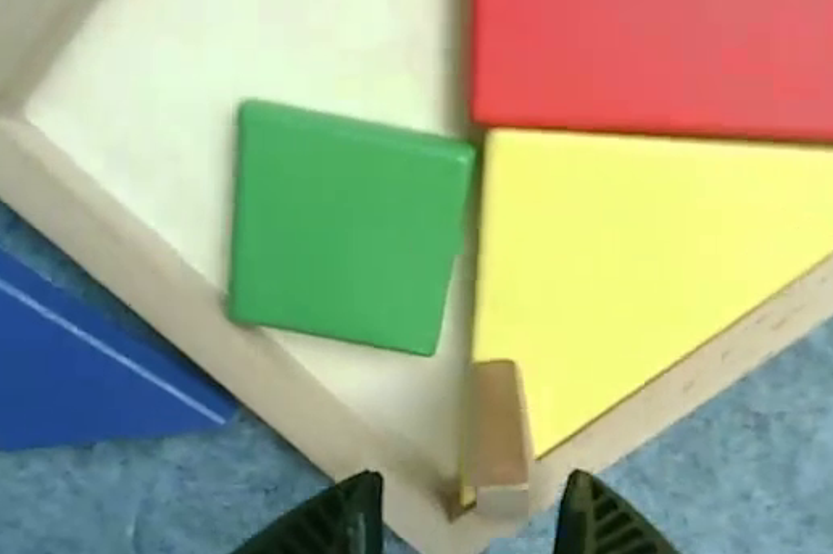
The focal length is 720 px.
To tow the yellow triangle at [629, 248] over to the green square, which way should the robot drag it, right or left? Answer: Left.
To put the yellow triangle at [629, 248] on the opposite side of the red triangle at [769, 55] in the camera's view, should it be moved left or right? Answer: Right.
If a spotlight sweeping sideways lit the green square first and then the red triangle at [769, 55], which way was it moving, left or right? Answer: Right.
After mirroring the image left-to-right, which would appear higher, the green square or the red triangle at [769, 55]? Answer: The red triangle.
